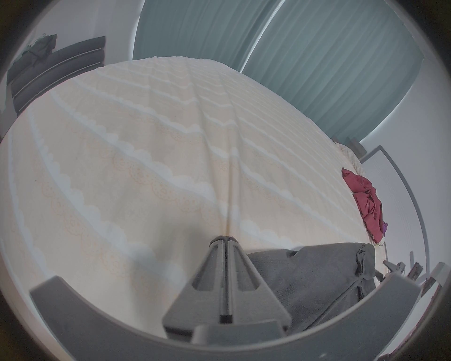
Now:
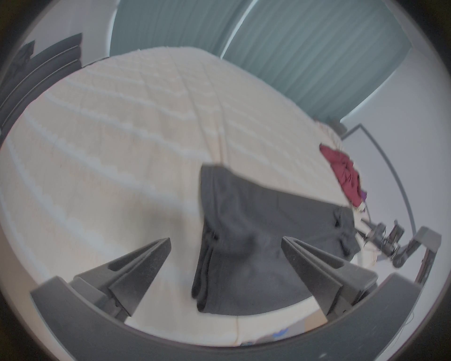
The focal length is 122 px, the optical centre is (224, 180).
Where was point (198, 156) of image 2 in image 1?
[196, 190]
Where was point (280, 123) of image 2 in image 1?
[303, 144]
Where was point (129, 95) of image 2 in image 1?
[128, 100]
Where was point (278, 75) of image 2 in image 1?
[298, 93]
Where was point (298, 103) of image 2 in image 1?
[317, 122]
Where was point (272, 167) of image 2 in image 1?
[296, 204]
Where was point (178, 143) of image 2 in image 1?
[171, 167]
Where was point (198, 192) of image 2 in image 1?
[187, 251]
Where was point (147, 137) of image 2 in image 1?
[131, 156]
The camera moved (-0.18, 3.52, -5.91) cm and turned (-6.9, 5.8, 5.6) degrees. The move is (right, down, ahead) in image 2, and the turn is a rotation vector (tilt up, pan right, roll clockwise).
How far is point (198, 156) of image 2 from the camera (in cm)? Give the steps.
Same point in image 1: (196, 190)
Lens distortion: small
Corrected for the turn = (196, 190) rotated by (6.9, -5.8, -5.6) degrees = (183, 179)
Parallax in y = 179 - 156 = 23 px
Pixels from centre = 179 - 180 = -1 px
Depth = (focal length · move down - pixels from centre · move ahead) / parallax = (122 · 3.52 - (-1) · (-5.91)) / 23 = (429.44 - 5.91) / 23 = 423.53 / 23 = 18.4 cm
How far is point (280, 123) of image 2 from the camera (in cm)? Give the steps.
Same point in image 1: (303, 144)
Lens distortion: too large to triangulate
Estimated depth ≈ 44.3 cm
